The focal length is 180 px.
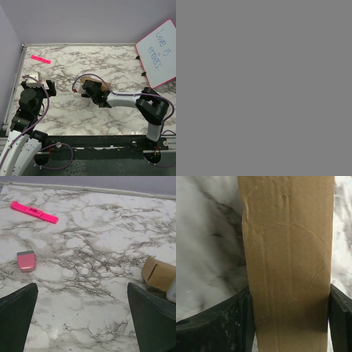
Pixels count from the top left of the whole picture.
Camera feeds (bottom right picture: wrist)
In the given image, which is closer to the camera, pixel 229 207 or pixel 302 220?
pixel 302 220

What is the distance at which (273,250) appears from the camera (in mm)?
110

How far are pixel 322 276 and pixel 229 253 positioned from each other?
96mm

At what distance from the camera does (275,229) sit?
0.106 m

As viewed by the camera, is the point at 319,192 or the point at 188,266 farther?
the point at 188,266

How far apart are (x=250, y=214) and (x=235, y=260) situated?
0.084 m

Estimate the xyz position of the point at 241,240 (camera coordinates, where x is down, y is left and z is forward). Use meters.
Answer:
(-0.022, 0.021, 0.183)

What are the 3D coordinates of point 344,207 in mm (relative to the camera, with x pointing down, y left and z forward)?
(-92, -129, 276)

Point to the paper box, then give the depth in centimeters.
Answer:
[288, 267], 11.2 centimeters

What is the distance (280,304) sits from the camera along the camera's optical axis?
0.120 m

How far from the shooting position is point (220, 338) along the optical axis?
80 mm

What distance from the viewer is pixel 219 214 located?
6.52 inches

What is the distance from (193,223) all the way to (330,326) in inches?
5.07

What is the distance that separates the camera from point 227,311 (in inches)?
3.60

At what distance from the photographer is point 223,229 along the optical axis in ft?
0.558

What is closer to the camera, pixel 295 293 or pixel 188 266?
pixel 295 293

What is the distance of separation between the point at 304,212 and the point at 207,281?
109 millimetres

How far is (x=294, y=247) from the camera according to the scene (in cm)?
10.8
